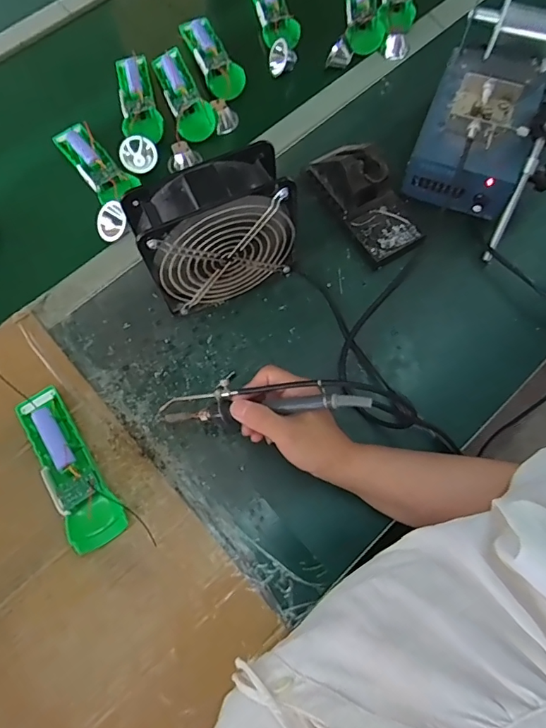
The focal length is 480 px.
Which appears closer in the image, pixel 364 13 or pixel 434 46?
pixel 434 46

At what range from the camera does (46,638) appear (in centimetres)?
40.0

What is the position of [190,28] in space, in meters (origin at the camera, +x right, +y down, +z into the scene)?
(-0.109, -0.440, 0.623)

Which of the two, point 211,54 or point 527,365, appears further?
point 211,54

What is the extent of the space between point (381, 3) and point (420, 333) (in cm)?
41.8

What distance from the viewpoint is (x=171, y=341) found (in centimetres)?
51.2

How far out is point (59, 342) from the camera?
1.669ft

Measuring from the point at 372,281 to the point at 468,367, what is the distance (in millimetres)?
133

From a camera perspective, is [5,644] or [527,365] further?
[527,365]

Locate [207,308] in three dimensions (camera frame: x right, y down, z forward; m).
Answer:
(-0.072, -0.061, 0.523)

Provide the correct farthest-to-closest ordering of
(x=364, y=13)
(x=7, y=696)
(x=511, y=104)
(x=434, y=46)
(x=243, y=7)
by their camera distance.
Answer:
(x=243, y=7), (x=364, y=13), (x=434, y=46), (x=511, y=104), (x=7, y=696)

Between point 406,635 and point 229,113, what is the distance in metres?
0.580

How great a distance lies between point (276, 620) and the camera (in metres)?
0.400

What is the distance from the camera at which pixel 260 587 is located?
16.26 inches

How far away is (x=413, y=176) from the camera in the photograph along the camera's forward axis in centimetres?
51.2

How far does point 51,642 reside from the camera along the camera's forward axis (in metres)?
0.400

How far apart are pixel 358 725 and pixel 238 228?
36.5cm

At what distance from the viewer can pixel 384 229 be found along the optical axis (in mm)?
532

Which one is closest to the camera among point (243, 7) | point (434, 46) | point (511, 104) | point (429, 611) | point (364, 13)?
point (429, 611)

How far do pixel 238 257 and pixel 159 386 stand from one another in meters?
0.155

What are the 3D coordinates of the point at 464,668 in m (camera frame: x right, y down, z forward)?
(0.088, 0.140, 0.218)

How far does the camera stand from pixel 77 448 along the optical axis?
17.51 inches

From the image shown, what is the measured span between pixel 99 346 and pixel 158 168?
9.33 inches
